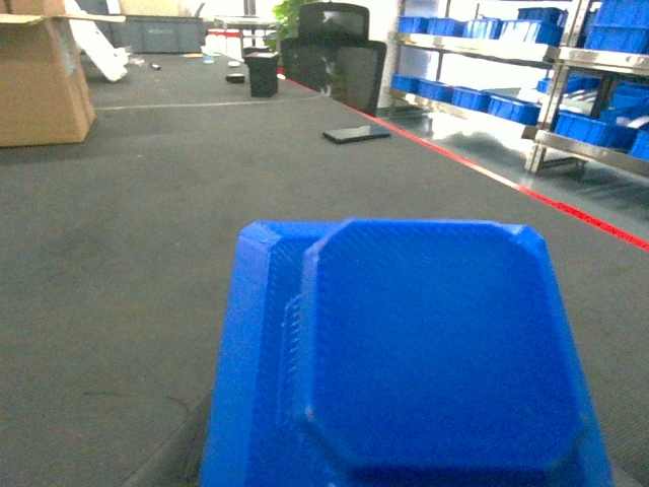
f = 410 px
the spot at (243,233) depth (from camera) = 8.6 cm
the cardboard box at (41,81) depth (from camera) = 84.2 cm
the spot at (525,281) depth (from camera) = 6.8 cm
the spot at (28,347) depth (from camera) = 38.6 cm
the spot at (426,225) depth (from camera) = 7.3 cm
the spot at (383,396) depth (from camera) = 6.1 cm
